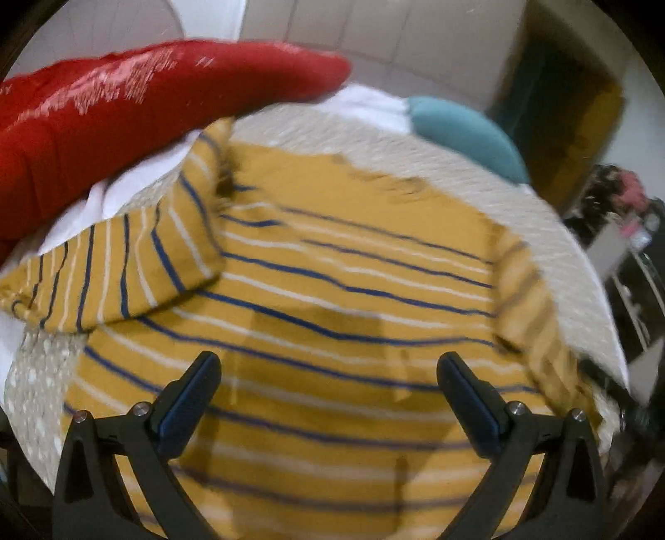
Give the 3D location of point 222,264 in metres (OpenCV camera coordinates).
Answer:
(-0.077, -0.010, 0.173)

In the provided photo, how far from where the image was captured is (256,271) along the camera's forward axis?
18.0 cm

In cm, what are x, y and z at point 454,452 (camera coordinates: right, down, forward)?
(7.7, 10.7, 11.7)

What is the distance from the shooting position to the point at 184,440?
2.49 inches

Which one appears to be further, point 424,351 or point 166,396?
point 424,351

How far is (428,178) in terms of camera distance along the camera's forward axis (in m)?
0.403

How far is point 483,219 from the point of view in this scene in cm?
30.0

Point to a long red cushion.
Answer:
[125, 112]

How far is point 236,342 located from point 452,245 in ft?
0.716

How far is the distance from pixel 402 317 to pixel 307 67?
0.685 metres

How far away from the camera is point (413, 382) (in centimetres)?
14.6

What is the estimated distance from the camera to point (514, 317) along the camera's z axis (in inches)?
7.80

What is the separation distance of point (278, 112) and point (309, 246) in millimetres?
397

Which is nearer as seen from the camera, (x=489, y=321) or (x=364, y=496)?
(x=364, y=496)

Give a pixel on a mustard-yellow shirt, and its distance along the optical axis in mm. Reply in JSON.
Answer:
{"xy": [333, 266], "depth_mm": 196}

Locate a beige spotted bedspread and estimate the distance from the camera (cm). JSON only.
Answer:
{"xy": [478, 183], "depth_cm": 44.9}

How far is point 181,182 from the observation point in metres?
0.170

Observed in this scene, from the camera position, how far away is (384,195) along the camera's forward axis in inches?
10.91

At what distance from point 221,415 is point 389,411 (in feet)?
0.307

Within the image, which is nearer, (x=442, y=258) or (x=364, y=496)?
(x=364, y=496)
